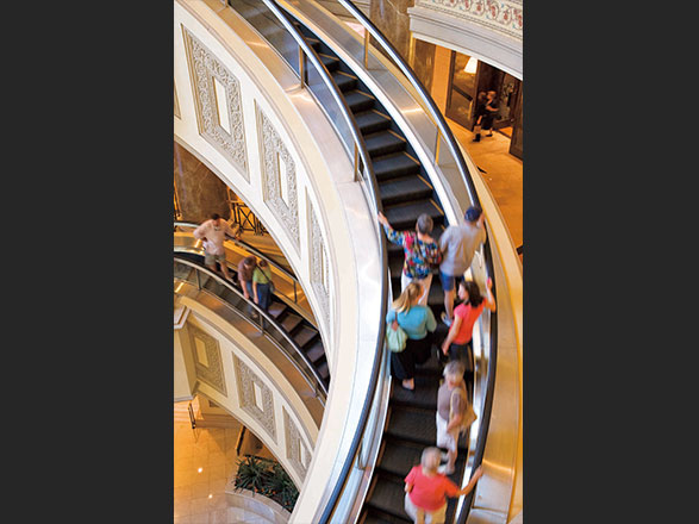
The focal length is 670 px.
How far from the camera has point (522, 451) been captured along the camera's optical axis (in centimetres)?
429

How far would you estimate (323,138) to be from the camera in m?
6.81

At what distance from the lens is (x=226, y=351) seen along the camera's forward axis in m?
13.1

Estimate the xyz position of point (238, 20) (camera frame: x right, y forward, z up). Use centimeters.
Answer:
(-133, 801, 289)

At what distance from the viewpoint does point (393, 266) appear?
587 centimetres

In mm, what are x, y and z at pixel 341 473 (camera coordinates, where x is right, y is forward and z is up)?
(-54, 4348, -1376)

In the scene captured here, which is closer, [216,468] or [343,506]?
[343,506]

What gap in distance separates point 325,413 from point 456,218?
200cm

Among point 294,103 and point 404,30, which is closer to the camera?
point 294,103

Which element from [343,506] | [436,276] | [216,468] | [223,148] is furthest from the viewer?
[216,468]

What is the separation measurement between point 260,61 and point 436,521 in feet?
17.9

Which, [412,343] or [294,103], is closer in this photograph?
[412,343]

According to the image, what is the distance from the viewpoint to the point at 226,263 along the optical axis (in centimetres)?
1181

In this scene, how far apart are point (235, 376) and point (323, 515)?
9279 millimetres

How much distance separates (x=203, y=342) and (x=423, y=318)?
31.8 ft

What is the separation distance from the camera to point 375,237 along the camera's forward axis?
5.94m

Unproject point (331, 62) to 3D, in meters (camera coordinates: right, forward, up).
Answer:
(-0.21, 7.85, 2.35)

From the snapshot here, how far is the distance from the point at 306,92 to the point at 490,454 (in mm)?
4479

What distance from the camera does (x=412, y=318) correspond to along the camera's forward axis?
15.6ft

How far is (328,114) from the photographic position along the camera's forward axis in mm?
6957

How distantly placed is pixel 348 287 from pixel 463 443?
6.14ft

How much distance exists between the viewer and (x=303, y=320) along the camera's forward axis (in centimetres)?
1170

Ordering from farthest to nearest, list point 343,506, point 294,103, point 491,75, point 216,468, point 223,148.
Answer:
point 216,468 > point 491,75 > point 223,148 > point 294,103 > point 343,506
